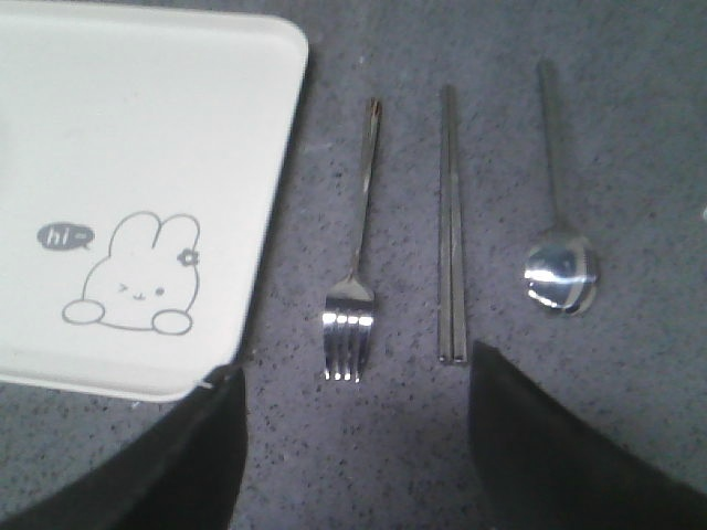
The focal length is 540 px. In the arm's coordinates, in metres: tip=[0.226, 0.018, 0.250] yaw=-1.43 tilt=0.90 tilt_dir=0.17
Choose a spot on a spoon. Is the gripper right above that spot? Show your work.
Spoon: at (560, 266)
Where the gripper would land: (378, 493)
Gap right in the image ~ 0.100 m
Gap up in the image ~ 0.107 m
Image right, in the arm's axes = (cos(yaw), sin(yaw)) = (cos(-1.43), sin(-1.43)) = (0.140, -0.990)
Image up, in the arm's axes = (-sin(yaw), cos(yaw)) = (0.990, 0.140)
Move = gap right * image right + gap up * image up = 0.100 * (0.140, -0.990) + 0.107 * (0.990, 0.140) = (0.120, -0.084) m
New position = tip + move = (0.226, 0.018) + (0.120, -0.084) = (0.346, -0.066) m
Distance to move = sqrt(0.120**2 + (-0.084)**2) = 0.146 m
Lined up (within 0.02 m)? 0.146 >= 0.02, so no
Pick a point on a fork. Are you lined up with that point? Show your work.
Fork: at (351, 289)
Where the gripper would land: (378, 493)
Gap right in the image ~ -0.010 m
Gap up in the image ~ 0.096 m
Image right, in the arm's axes = (cos(yaw), sin(yaw)) = (cos(-1.43), sin(-1.43)) = (0.140, -0.990)
Image up, in the arm's axes = (-sin(yaw), cos(yaw)) = (0.990, 0.140)
Move = gap right * image right + gap up * image up = -0.010 * (0.140, -0.990) + 0.096 * (0.990, 0.140) = (0.094, 0.023) m
New position = tip + move = (0.226, 0.018) + (0.094, 0.023) = (0.320, 0.041) m
Distance to move = sqrt(0.094**2 + 0.023**2) = 0.097 m
Lined up (within 0.02 m)? 0.097 >= 0.02, so no
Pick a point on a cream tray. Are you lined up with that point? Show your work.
Cream tray: at (222, 133)
Where the gripper would land: (378, 493)
Gap right in the image ~ -0.087 m
Gap up in the image ~ 0.204 m
Image right, in the arm's axes = (cos(yaw), sin(yaw)) = (cos(-1.43), sin(-1.43)) = (0.140, -0.990)
Image up, in the arm's axes = (-sin(yaw), cos(yaw)) = (0.990, 0.140)
Move = gap right * image right + gap up * image up = -0.087 * (0.140, -0.990) + 0.204 * (0.990, 0.140) = (0.190, 0.115) m
New position = tip + move = (0.226, 0.018) + (0.190, 0.115) = (0.416, 0.133) m
Distance to move = sqrt(0.190**2 + 0.115**2) = 0.222 m
Lined up (within 0.02 m)? 0.222 >= 0.02, so no
